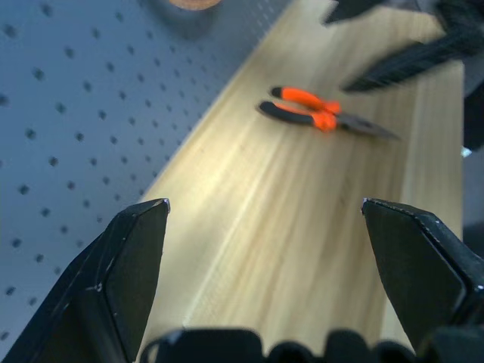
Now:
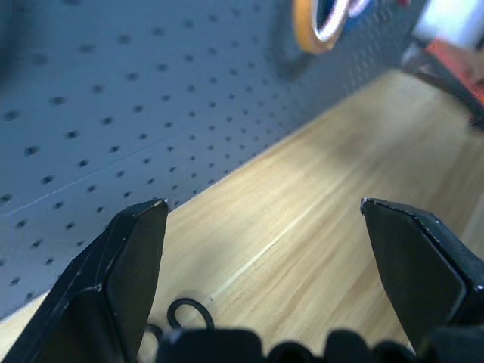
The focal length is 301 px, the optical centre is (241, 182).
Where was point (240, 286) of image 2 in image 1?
[210, 301]
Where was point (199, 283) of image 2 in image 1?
[166, 315]
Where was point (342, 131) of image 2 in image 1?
[264, 84]
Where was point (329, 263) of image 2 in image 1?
[292, 238]
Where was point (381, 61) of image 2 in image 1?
out of view
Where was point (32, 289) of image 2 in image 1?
out of view
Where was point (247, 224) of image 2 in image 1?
[196, 227]
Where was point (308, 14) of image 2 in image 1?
out of view
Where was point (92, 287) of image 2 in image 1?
on the gripper
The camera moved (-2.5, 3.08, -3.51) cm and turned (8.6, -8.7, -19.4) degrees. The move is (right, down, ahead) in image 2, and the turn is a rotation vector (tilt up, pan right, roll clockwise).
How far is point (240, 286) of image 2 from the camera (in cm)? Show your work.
Same point in image 1: (210, 301)
Lens distortion: small
Without the rotation = (210, 301) rotated by (-8.6, 8.7, 19.4) degrees = (207, 343)
Disparity in y = 343 - 286 = 57 px
Pixels from centre = 343 - 182 = 161 px
Depth = (focal length * move down - pixels from centre * move ahead) / disparity = (301 * 3.08 - 161 * (-3.51)) / 57 = (927.08 - (-565.11)) / 57 = 1492.19 / 57 = 26.2 cm
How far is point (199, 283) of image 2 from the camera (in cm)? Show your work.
Same point in image 1: (166, 315)
Lens distortion: small
Without the rotation = (166, 315) rotated by (-8.6, 8.7, 19.4) degrees = (160, 339)
Disparity in y = 339 - 283 = 56 px
Pixels from centre = 339 - 182 = 157 px
Depth = (focal length * move down - pixels from centre * move ahead) / disparity = (301 * 3.08 - 157 * (-3.51)) / 56 = (927.08 - (-551.07)) / 56 = 1478.15 / 56 = 26.4 cm
